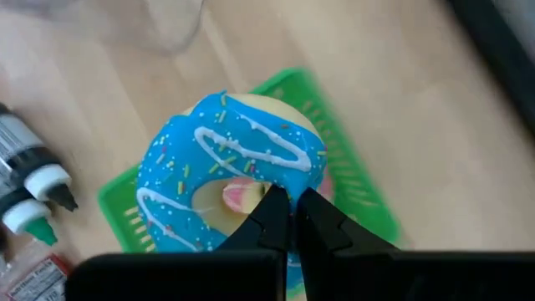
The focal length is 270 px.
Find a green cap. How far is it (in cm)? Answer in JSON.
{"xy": [38, 228], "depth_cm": 21.8}
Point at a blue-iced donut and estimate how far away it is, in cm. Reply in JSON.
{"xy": [229, 141], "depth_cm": 9.1}
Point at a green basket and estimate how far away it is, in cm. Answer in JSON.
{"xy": [290, 87], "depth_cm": 15.4}
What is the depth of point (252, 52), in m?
0.209
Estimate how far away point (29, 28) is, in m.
0.238
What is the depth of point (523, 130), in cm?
18.2
